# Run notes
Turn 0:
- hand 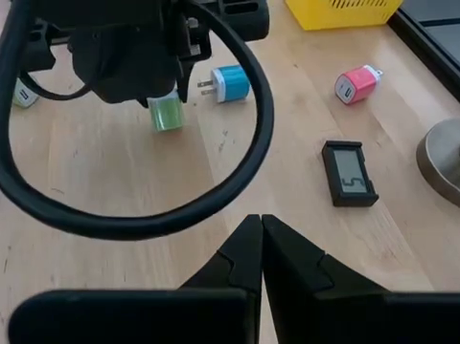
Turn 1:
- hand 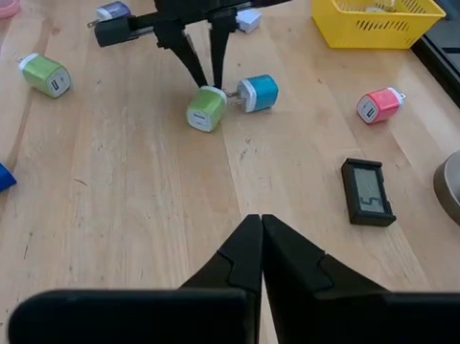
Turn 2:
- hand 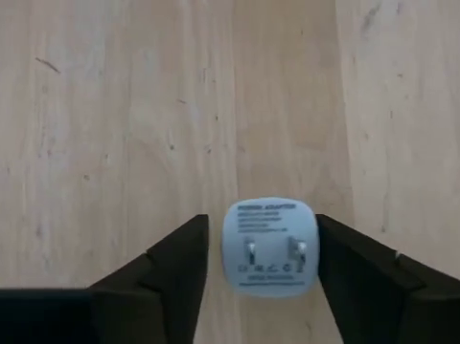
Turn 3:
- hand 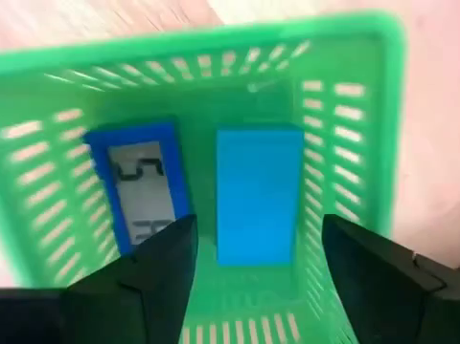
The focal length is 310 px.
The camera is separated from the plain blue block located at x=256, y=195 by 12.8 cm.
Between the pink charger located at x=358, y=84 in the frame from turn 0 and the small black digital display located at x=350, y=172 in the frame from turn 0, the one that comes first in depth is the small black digital display.
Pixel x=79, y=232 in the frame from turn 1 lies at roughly 23.9 cm from the camera.
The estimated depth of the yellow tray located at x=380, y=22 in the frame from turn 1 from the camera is 39.9 cm.
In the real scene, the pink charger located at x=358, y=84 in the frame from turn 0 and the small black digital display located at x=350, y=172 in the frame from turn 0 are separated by 10.6 cm, point to point.
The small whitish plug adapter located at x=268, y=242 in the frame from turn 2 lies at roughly 9.9 cm from the camera.
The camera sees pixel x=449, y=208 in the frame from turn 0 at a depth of 27.6 cm.
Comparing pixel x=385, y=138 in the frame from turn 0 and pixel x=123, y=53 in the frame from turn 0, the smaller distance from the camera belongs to pixel x=123, y=53 in the frame from turn 0.
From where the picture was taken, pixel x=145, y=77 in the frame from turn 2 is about 13.8 cm away.
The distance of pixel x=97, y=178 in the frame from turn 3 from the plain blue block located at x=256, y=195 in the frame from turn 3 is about 7.2 cm.
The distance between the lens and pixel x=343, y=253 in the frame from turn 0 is 24.5 cm.
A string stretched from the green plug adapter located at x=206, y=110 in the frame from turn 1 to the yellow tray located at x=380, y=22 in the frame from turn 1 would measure 27.6 cm.
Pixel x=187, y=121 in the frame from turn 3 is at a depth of 13.7 cm.
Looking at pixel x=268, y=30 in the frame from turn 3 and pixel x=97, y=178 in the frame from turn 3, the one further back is pixel x=97, y=178 in the frame from turn 3.
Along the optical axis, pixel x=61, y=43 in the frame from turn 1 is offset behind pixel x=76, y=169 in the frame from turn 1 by 9.7 cm.
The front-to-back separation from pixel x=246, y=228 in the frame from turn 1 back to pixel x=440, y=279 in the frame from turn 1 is 15.9 cm.
